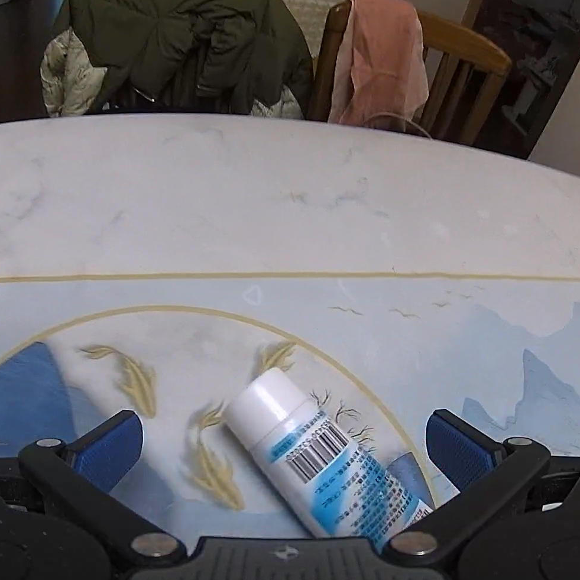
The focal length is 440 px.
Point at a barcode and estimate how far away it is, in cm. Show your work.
Position in the image: (327, 444)
Edges: (295, 472), (339, 431)
Span in pixels = sqrt((339 - 295)^2 + (472 - 431)^2) = 60 px
Real span ≈ 2.4 cm
Depth = focal length * real span / span in pixels = 440 * 2.4 / 60 = 17.6 cm
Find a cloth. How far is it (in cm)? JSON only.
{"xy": [379, 65], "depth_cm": 81.1}
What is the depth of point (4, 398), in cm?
17.7
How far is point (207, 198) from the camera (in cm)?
28.5
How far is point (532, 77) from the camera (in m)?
2.418
